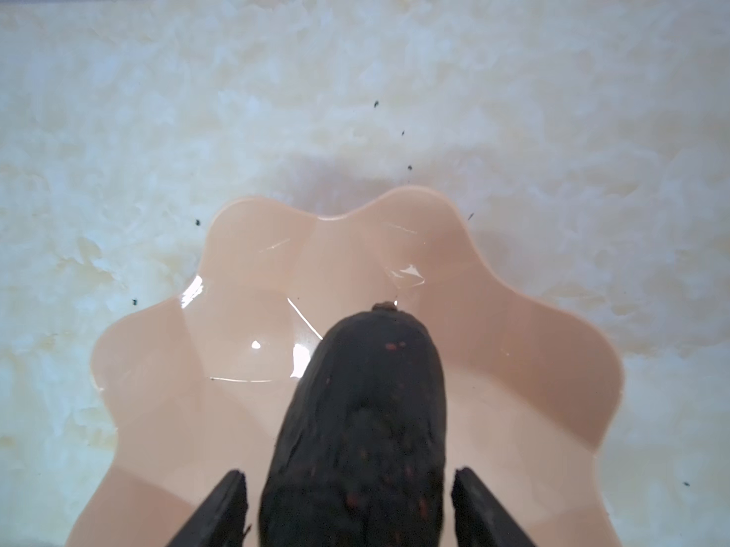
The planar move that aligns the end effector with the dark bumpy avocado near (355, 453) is 3mm right and 19mm up.
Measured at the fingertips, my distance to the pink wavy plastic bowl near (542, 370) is 110mm.
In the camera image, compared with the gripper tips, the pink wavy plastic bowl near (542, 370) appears higher.
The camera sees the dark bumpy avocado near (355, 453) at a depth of 80mm.
